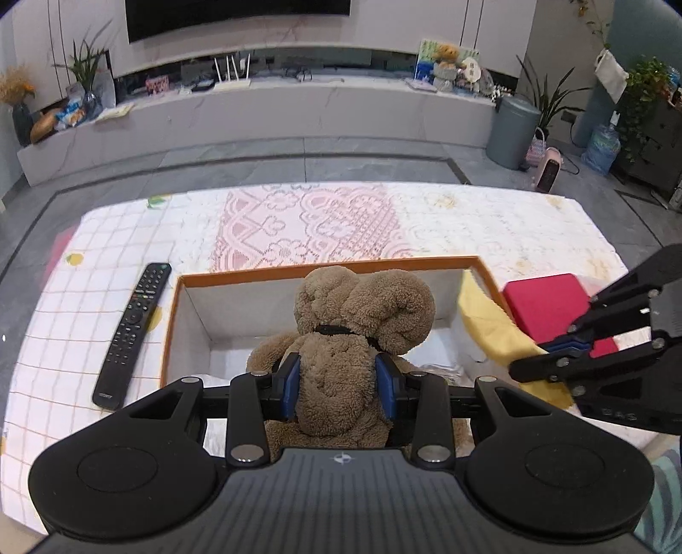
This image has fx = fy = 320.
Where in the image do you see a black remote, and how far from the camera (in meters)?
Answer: 132,337, 0.314 metres
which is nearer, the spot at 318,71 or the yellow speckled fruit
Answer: Not in this picture.
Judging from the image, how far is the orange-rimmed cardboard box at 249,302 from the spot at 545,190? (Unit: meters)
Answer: 1.617 metres.
